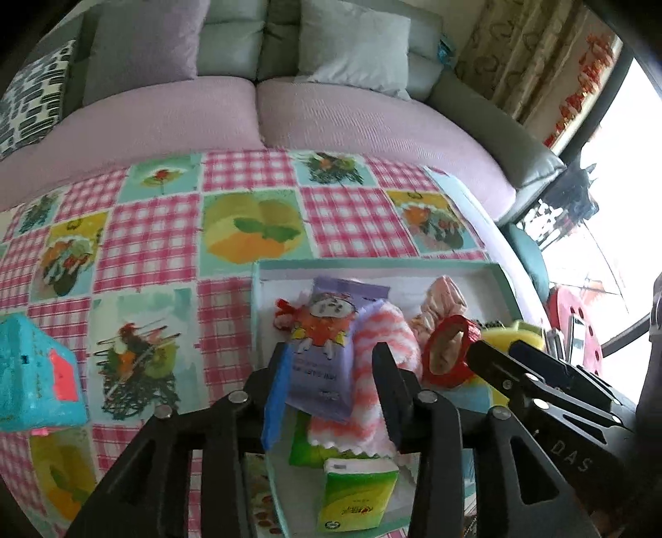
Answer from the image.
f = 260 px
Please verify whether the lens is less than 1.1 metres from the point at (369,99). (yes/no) yes
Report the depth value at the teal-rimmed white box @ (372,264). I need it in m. approximately 0.237 metres
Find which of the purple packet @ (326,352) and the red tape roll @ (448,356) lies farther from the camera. the red tape roll
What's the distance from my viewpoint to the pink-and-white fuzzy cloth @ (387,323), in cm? approximately 17.0 centimetres
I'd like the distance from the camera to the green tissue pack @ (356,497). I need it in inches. approximately 4.7 inches
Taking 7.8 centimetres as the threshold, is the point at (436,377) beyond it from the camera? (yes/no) yes
